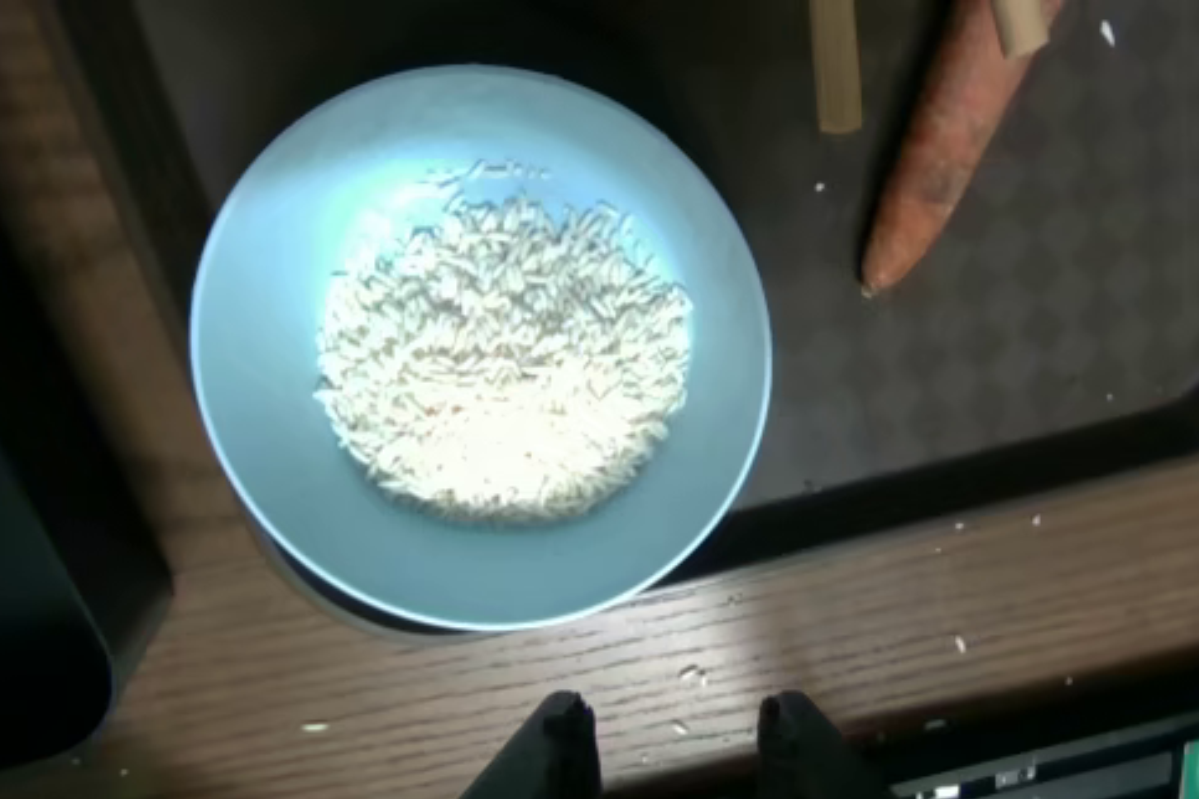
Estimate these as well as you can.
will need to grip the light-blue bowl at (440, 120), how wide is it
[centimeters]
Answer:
I'd estimate 11.8 cm.
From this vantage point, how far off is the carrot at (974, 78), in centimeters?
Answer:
Depth: 18.5 cm.
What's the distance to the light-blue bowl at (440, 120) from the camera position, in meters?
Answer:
That's 0.173 m.
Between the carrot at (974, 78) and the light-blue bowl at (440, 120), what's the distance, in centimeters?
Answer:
I get 12.1 cm.
